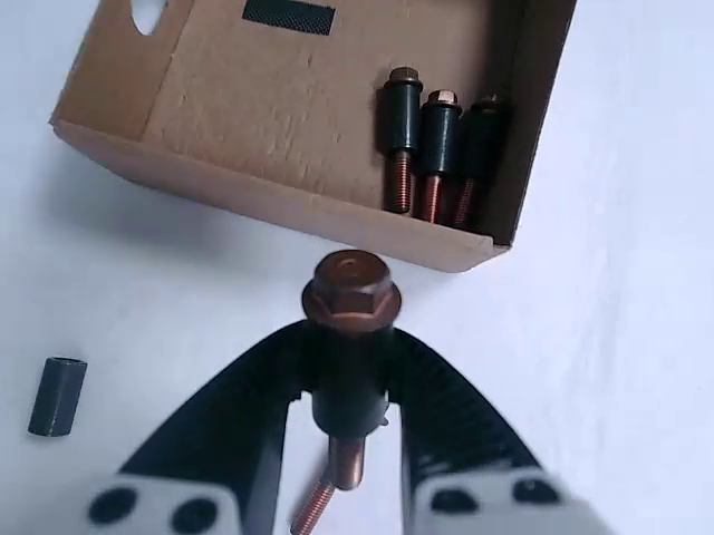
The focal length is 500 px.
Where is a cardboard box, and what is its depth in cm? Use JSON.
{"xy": [279, 100], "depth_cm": 27.1}
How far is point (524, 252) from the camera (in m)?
0.26
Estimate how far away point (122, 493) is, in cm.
7.5
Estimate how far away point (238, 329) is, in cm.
25.1
